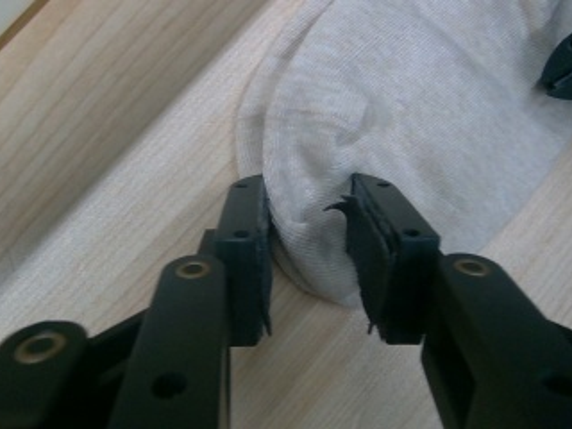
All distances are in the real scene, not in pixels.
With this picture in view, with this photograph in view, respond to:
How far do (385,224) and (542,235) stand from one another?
7.3cm

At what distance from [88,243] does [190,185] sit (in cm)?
3.2

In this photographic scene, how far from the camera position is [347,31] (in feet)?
0.323

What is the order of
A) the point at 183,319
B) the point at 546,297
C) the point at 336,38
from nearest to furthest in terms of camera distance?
the point at 183,319 < the point at 336,38 < the point at 546,297

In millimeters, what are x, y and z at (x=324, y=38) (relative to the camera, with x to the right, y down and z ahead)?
(10, -45, 98)

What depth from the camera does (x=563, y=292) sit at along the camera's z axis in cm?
12.1

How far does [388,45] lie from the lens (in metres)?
0.101

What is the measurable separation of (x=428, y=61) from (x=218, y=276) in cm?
8.7

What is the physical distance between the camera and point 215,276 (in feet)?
0.227

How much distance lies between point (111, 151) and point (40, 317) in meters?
0.049

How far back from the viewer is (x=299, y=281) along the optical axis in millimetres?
104

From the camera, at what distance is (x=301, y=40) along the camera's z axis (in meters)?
0.109

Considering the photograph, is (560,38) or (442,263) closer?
(442,263)

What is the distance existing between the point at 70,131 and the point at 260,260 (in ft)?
0.225

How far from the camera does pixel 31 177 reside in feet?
0.339

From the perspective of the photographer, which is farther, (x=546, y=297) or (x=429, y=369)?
(x=546, y=297)

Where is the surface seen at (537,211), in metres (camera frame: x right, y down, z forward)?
(0.078, -0.001, 0.121)

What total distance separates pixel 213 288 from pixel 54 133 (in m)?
0.073

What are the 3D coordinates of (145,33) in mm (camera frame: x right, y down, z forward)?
(-40, -51, 108)

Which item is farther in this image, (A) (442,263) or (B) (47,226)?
(B) (47,226)

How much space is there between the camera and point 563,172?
12.2 centimetres

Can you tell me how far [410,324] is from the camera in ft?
0.257

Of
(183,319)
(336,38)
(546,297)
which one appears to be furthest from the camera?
(546,297)
